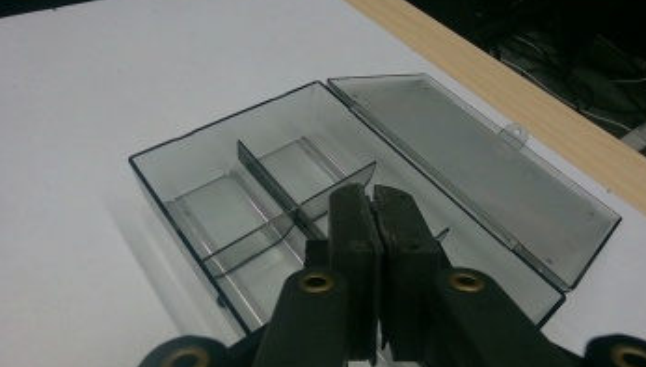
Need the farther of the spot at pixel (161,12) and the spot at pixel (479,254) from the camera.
the spot at pixel (161,12)
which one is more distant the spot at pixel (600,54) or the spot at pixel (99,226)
the spot at pixel (600,54)
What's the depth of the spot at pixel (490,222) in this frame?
around 20.2 centimeters
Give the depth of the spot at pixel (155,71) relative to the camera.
around 31.7 centimeters
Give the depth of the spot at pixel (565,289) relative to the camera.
around 18.2 centimeters
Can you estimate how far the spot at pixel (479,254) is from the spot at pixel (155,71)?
around 26.9 centimeters
